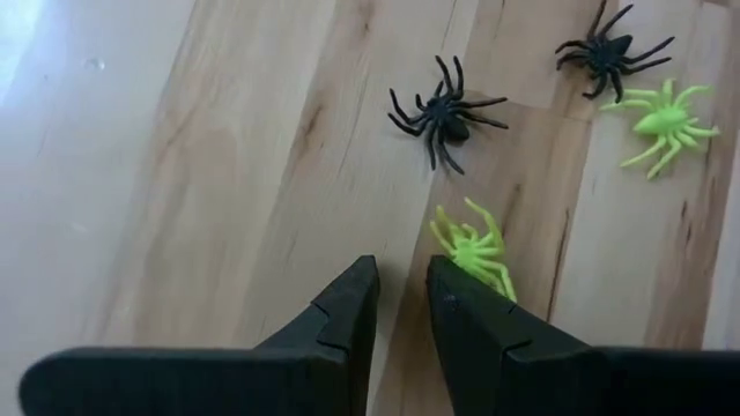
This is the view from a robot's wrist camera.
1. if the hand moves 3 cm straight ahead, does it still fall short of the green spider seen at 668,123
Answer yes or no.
No.
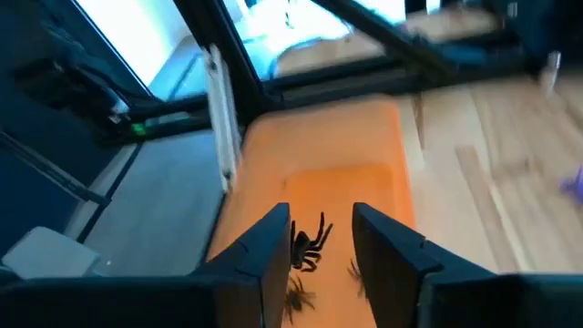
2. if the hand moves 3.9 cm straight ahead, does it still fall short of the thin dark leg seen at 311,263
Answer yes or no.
Yes.
